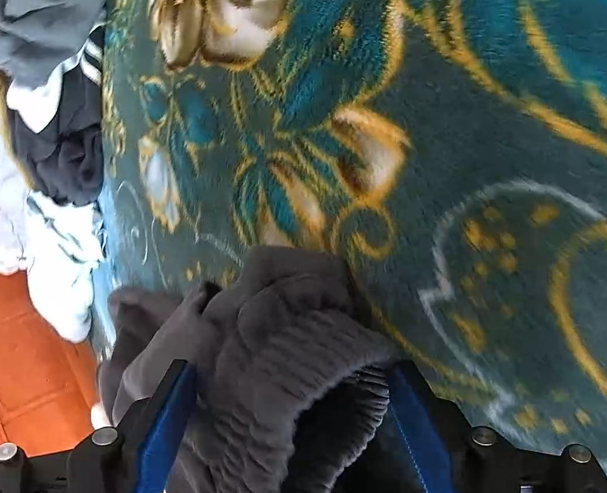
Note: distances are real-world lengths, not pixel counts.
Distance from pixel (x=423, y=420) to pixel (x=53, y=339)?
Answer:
Roughly 141.3 cm.
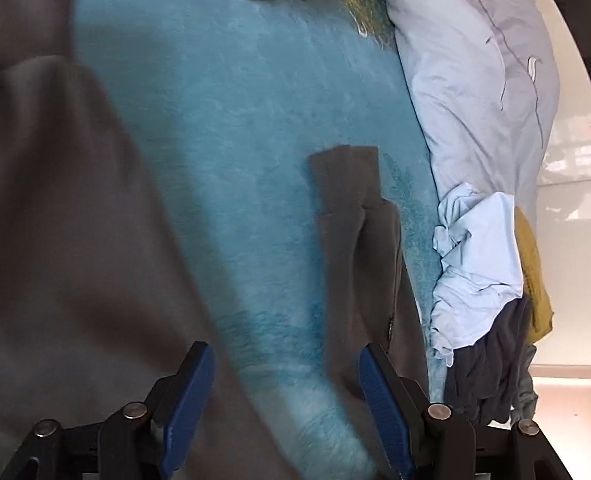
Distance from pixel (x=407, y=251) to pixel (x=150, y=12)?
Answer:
Roughly 33.6 cm.
